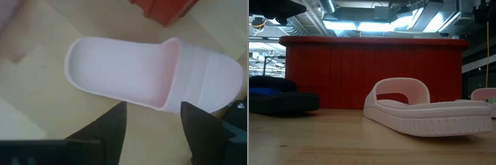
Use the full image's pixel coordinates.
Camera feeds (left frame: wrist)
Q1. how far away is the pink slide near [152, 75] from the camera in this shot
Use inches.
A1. 8.8 inches

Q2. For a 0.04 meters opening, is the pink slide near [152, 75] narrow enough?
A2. no

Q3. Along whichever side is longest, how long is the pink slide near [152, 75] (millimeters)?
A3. 262 millimeters

